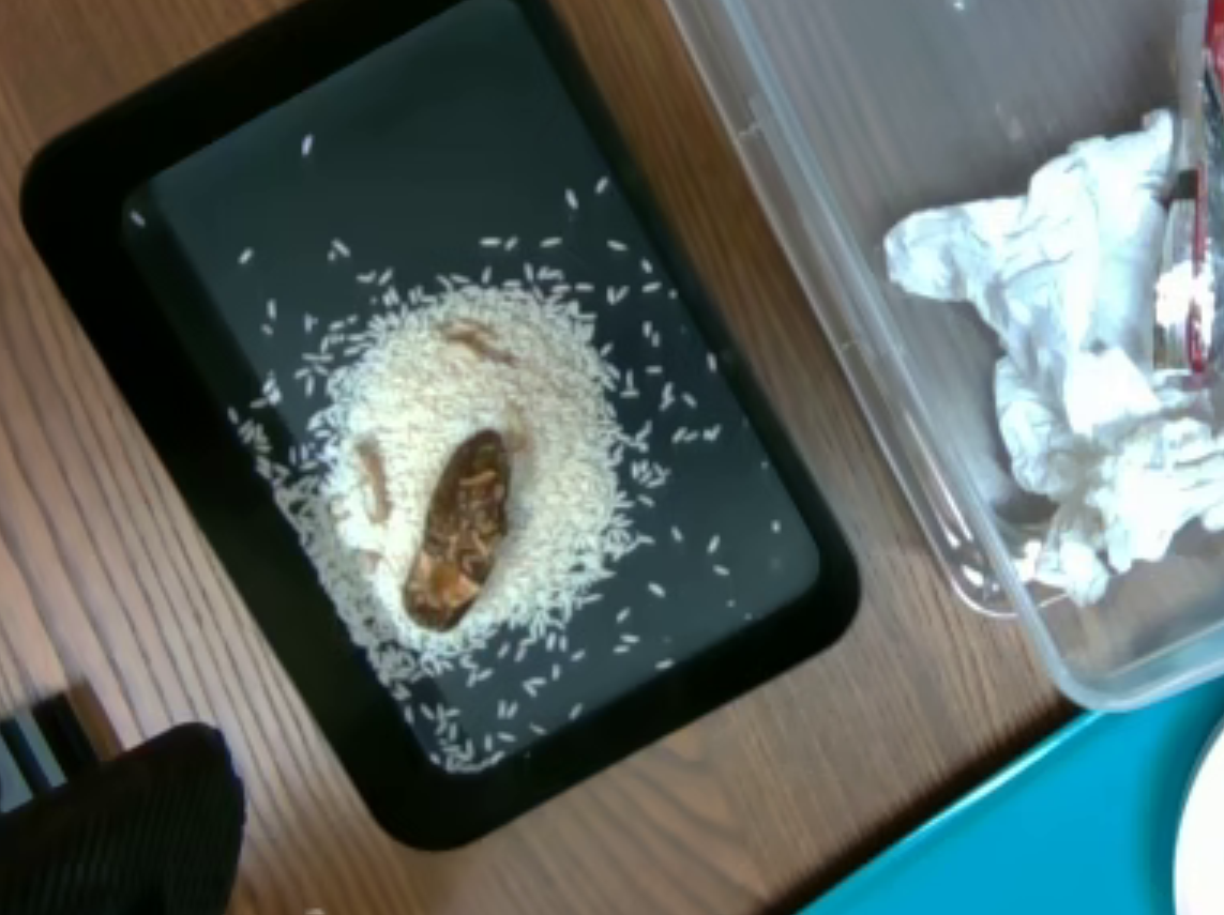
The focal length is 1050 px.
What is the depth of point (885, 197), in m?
0.380
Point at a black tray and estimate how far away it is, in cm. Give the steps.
Position in the image: (412, 72)
Edges: (243, 37), (638, 747)
Size in the image = sqrt((638 - 243)^2 + (747 - 37)^2) = 812 px
True size ≈ 28.2 cm
Distance from the camera = focal length * true size / size in the image = 1050 * 28.2 / 812 = 36.5 cm
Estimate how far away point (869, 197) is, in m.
0.379
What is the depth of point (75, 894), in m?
0.072
